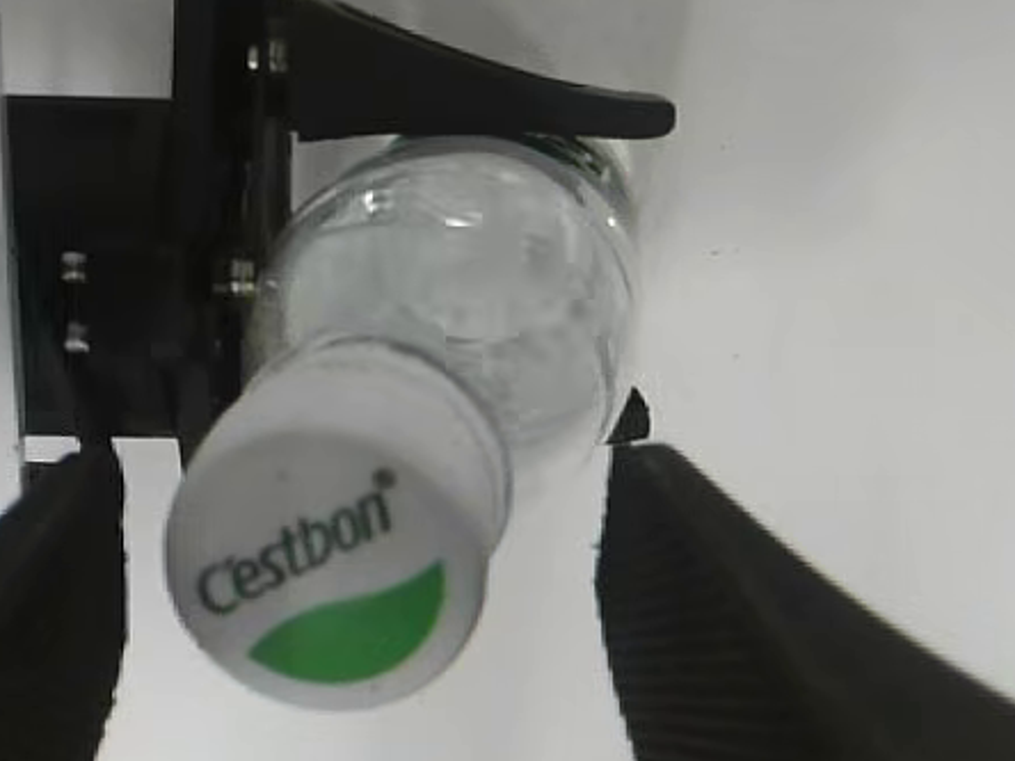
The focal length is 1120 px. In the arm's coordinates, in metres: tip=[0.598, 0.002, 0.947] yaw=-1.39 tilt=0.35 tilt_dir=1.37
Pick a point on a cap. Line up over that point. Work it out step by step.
Cap: at (339, 538)
Where the gripper would land: (368, 531)
Gap right in the image ≈ 0.004 m
Gap up in the image ≈ 0.011 m
Image right, in the arm's axes = (cos(yaw), sin(yaw)) = (cos(-1.39), sin(-1.39)) = (0.180, -0.984)
Image up, in the arm's axes = (-sin(yaw), cos(yaw)) = (0.984, 0.180)
Move = gap right × image right + gap up × image up = 0.004 × (0.180, -0.984) + 0.011 × (0.984, 0.180) = (0.012, -0.002) m
Goal = tip + move = (0.598, 0.002) + (0.012, -0.002) = (0.610, 0.000) m
Distance to move = √(0.012² + (-0.002)²) = 0.012 m
Lined up already (within 0.02 m)? 0.012 < 0.02, so yes
